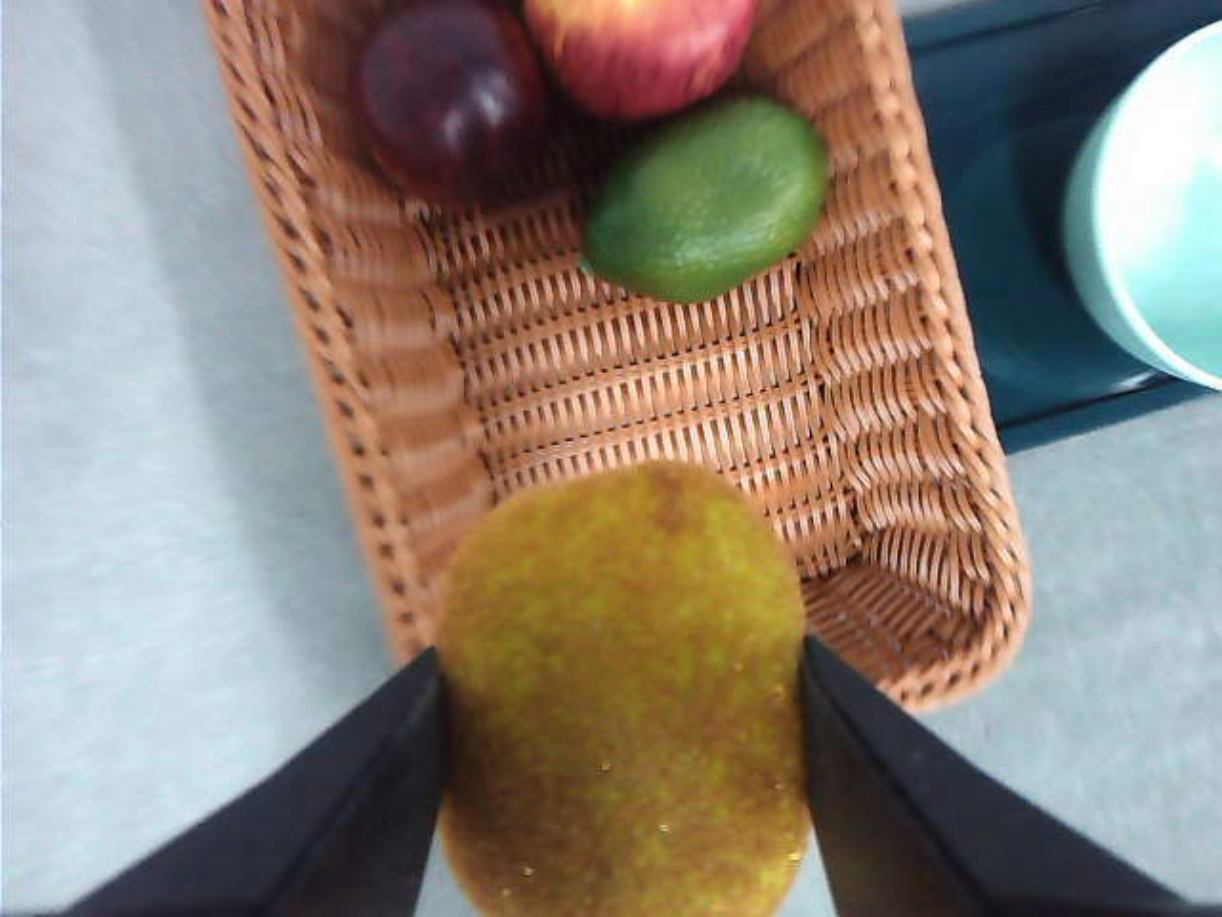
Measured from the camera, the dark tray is 33 centimeters away.
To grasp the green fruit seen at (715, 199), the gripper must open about 5 centimeters.
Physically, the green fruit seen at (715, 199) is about 8 centimeters in length.
